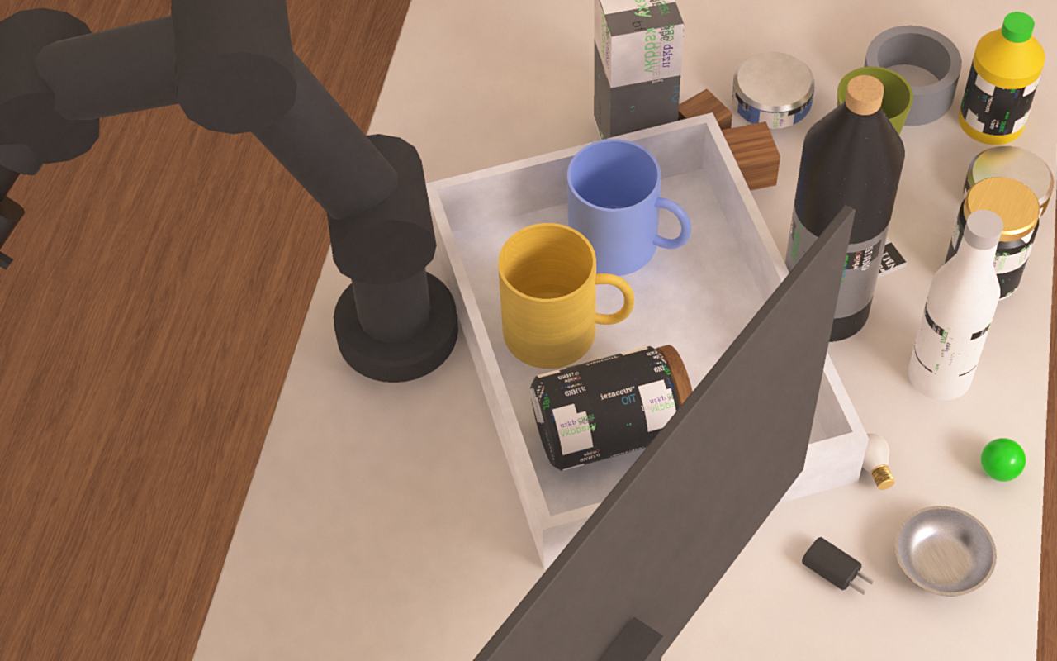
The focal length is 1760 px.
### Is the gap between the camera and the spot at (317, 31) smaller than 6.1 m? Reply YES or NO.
YES.

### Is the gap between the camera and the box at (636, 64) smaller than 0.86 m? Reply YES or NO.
NO.

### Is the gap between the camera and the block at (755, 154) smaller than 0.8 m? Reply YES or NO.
NO.

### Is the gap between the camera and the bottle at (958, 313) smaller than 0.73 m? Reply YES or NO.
NO.

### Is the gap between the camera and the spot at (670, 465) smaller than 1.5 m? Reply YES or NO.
YES.

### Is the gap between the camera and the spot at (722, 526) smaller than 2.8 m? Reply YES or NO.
YES.

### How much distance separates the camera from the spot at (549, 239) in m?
1.66 m.

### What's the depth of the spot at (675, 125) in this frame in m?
1.76 m or so.

